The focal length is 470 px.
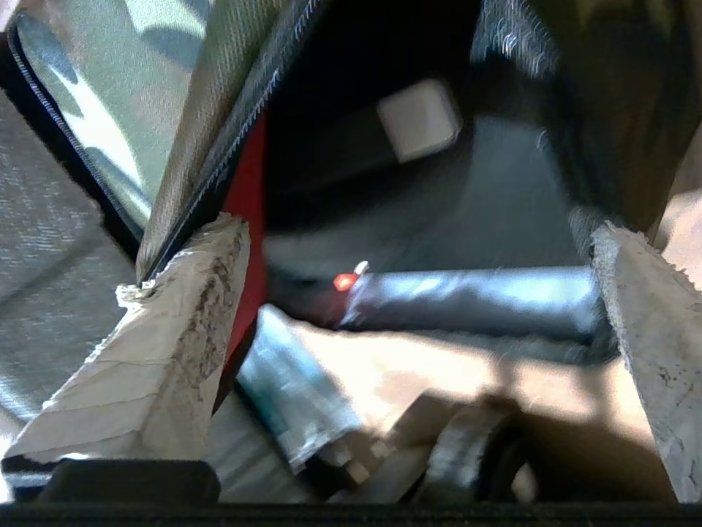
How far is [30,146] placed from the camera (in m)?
0.57

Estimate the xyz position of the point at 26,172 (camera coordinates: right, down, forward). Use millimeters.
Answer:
(-376, -106, 569)

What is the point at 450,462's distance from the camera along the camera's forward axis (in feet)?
1.54

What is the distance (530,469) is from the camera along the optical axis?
491mm

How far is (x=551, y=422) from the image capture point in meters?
0.49

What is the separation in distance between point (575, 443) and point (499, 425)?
0.08 metres

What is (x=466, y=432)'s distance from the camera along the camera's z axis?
494mm

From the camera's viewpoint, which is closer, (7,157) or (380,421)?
(7,157)

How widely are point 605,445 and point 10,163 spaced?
2.352 ft

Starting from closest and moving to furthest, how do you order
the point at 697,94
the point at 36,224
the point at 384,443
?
1. the point at 697,94
2. the point at 36,224
3. the point at 384,443

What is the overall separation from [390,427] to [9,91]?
65.3 cm

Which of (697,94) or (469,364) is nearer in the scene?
(697,94)

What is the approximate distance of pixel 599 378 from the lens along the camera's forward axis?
41.4cm

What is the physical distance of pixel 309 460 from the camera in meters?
0.86

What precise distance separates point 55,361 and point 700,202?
69.1 centimetres

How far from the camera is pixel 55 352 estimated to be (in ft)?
2.00

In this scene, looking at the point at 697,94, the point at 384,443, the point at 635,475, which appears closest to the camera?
the point at 697,94

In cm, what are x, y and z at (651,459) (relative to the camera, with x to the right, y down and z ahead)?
(28.9, 18.8, 42.9)

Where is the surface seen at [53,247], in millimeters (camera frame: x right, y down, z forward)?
(-356, -19, 585)

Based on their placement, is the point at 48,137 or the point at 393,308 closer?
the point at 393,308

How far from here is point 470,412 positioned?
53.7 centimetres

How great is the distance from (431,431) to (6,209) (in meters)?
0.59

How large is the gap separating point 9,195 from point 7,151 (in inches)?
1.94
